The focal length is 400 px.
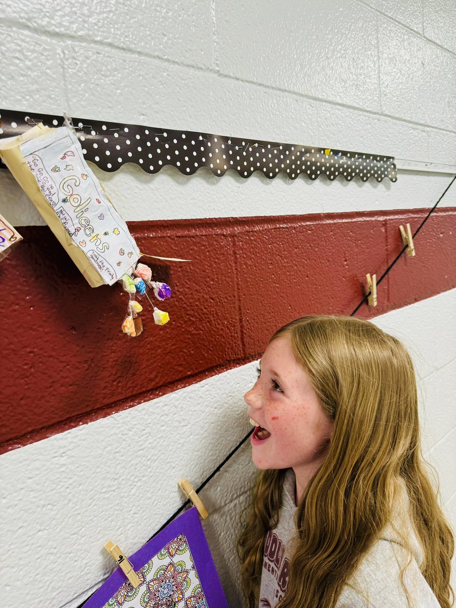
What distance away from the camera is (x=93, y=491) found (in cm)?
67

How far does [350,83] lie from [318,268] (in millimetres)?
512

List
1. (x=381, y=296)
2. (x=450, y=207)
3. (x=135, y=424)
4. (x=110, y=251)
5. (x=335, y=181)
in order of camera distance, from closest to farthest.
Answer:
(x=110, y=251)
(x=135, y=424)
(x=335, y=181)
(x=381, y=296)
(x=450, y=207)

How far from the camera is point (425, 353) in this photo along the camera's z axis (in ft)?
4.87

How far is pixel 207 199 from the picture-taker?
0.79 meters

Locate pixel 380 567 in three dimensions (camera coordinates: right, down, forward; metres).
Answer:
(0.26, 0.45, 0.68)

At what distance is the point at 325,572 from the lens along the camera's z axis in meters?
0.71

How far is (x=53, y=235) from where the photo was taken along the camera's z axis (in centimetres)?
59

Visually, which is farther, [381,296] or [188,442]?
[381,296]

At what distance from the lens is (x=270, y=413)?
71 cm

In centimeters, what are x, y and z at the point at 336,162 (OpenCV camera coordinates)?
(28, -37, 104)

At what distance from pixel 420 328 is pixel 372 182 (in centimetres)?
60

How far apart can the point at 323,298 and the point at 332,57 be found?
2.03ft

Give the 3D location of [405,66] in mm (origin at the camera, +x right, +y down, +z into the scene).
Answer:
(557, -748, 1247)

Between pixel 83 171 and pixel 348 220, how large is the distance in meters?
0.79

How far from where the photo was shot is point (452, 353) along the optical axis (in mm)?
1662

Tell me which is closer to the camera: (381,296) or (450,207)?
(381,296)

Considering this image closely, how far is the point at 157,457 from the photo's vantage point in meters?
0.75

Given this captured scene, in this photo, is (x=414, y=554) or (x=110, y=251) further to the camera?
(x=414, y=554)

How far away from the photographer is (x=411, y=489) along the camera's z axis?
2.74 feet

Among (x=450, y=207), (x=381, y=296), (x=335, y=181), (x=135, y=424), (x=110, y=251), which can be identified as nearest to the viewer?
(x=110, y=251)

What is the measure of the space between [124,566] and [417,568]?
0.51m

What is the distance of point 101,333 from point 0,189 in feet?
0.84
